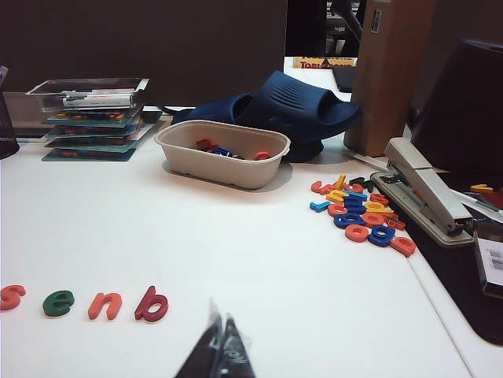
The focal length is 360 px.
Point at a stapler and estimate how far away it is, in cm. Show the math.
Pixel: (411, 183)
Edges: (388, 158), (468, 244)
Size in the image = sqrt((468 - 388)^2 + (244 - 158)^2) = 117 px
True size ≈ 14.2 cm
Distance = focal length * true size / size in the image = 360 * 14.2 / 117 = 43.7 cm
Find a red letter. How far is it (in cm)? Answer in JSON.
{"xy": [151, 298], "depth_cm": 29.9}
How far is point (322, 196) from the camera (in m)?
0.461
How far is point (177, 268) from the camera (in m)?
0.339
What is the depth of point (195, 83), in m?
0.690
